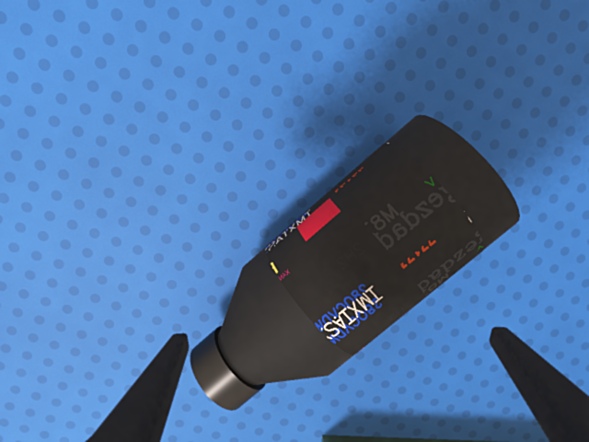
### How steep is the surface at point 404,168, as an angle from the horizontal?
51 deg

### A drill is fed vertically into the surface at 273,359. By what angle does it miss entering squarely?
29 deg

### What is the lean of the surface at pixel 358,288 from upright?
85 deg

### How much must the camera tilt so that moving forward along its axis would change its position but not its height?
76 deg

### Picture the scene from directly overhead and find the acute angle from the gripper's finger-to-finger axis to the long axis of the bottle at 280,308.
40 deg

